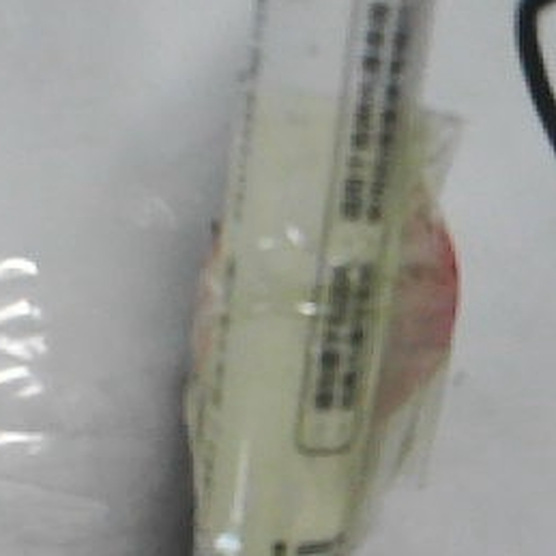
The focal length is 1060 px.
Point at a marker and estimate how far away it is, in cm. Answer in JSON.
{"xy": [293, 434], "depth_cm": 9.0}
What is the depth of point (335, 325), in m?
0.088
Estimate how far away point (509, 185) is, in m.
0.143
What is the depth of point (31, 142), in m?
0.116
